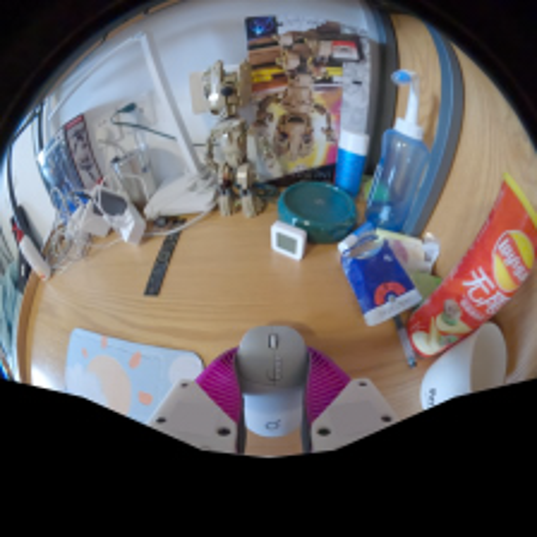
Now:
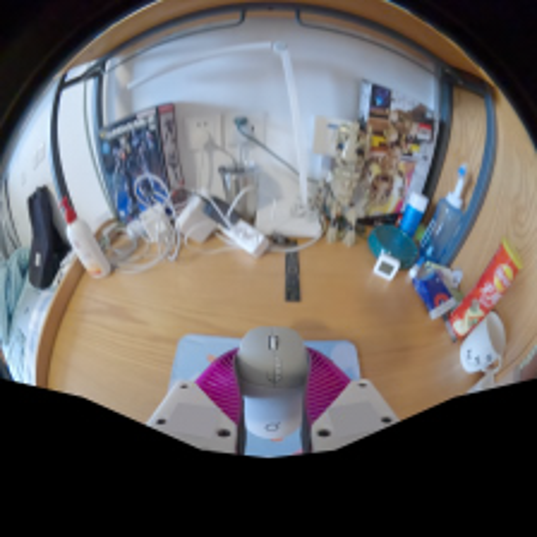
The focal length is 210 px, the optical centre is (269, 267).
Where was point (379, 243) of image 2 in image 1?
[287, 207]
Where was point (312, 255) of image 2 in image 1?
[196, 234]
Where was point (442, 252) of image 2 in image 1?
[404, 214]
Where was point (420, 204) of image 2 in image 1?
[358, 145]
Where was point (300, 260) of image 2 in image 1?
[179, 242]
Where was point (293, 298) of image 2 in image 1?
[152, 291]
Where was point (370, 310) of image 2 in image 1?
[246, 309]
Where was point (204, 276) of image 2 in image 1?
[96, 271]
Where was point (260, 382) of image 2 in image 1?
moved
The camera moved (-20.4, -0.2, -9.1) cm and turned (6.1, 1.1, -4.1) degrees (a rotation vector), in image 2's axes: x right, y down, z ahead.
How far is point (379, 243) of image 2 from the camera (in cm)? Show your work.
Match in image 1: (287, 207)
Lens distortion: too large to triangulate
Estimated depth ≈ 38.7 cm
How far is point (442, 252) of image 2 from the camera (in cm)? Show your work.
Match in image 1: (404, 214)
Lens distortion: too large to triangulate
Estimated depth ≈ 36.2 cm
